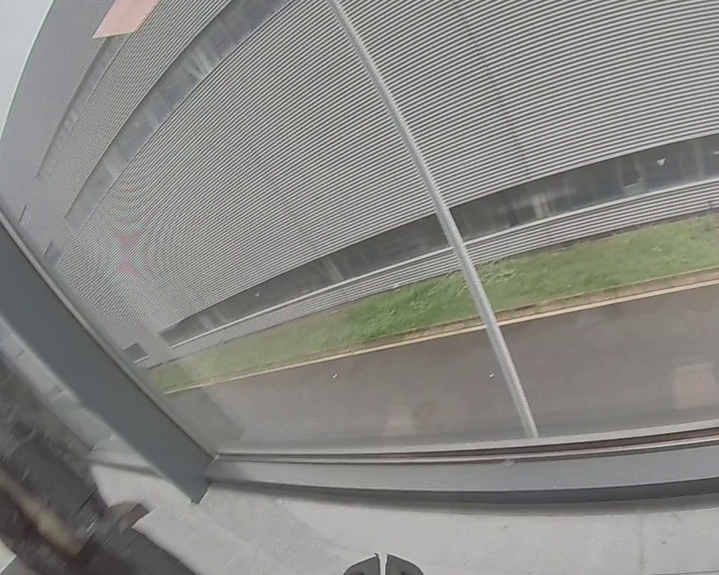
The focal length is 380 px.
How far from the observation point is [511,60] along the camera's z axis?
0.336 meters

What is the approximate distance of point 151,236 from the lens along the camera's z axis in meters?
0.642

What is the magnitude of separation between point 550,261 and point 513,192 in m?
0.095

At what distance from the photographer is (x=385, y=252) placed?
0.503 metres

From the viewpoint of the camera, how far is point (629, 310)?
0.404m

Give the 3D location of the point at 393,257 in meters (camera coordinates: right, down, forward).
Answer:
(0.044, -0.040, 0.504)

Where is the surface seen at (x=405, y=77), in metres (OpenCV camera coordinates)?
(0.046, -0.223, 0.382)

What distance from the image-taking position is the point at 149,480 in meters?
1.258

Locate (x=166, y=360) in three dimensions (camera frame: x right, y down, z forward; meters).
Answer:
(-0.463, 0.160, 0.837)

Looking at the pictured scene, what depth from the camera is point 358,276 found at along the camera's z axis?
0.538 meters

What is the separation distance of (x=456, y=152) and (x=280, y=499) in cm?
86.5

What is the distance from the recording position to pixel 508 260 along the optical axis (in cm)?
44.2

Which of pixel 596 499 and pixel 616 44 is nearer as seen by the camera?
pixel 616 44

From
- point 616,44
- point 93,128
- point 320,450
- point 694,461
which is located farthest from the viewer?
point 320,450

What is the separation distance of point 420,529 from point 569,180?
61.5 cm

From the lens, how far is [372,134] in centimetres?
42.9

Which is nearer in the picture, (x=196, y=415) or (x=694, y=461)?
(x=694, y=461)

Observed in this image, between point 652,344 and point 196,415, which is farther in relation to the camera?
point 196,415

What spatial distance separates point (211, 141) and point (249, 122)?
2.91 inches

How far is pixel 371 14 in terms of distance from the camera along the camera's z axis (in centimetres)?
35.8

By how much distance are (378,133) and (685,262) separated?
0.381m

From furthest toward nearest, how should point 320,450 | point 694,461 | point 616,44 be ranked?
1. point 320,450
2. point 694,461
3. point 616,44

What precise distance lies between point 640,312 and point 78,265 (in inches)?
42.05
